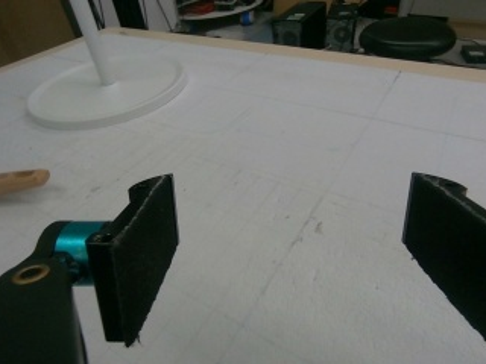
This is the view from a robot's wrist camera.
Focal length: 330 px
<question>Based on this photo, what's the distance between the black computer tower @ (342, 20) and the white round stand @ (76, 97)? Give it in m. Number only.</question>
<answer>1.580</answer>
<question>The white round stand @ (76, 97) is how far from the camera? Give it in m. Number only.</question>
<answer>0.424</answer>
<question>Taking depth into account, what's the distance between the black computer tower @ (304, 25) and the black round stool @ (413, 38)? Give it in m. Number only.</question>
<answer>0.743</answer>
